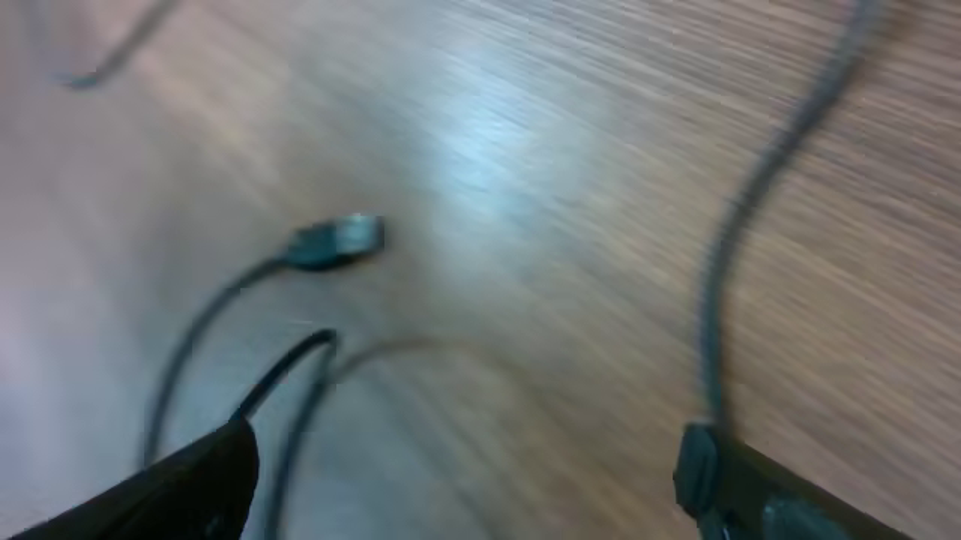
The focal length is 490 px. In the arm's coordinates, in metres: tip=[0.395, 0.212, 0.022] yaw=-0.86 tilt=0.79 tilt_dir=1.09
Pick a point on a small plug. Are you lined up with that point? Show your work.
Small plug: at (341, 240)
Going straight down, the gripper lands at: (519, 440)
Gap right in the image ≈ -0.061 m
Gap up in the image ≈ 0.061 m
Image right, in the arm's axes = (cos(yaw), sin(yaw)) = (cos(-0.86), sin(-0.86)) = (0.652, -0.758)
Image up, in the arm's axes = (-sin(yaw), cos(yaw)) = (0.758, 0.652)
Move = gap right * image right + gap up * image up = -0.061 * (0.652, -0.758) + 0.061 * (0.758, 0.652) = (0.006, 0.086) m
Target = tip + move = (0.395, 0.212) + (0.006, 0.086) = (0.401, 0.298) m
Distance to move = sqrt(0.006^2 + 0.086^2) = 0.086 m
Lined up (within 0.02 m)? 0.086 >= 0.02, so no
